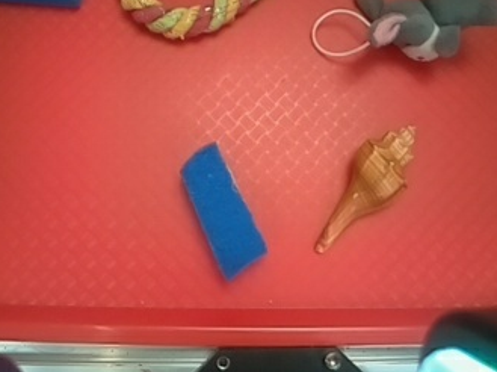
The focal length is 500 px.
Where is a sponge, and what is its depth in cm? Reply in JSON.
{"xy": [224, 210], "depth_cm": 27.2}
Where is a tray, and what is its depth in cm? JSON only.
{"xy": [67, 254], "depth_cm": 28.5}
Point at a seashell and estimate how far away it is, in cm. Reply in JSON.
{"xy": [372, 188], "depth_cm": 27.5}
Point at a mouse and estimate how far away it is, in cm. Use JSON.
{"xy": [423, 21], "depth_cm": 26.1}
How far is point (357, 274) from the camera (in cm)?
28.4
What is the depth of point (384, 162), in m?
0.273
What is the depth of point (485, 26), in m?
0.272
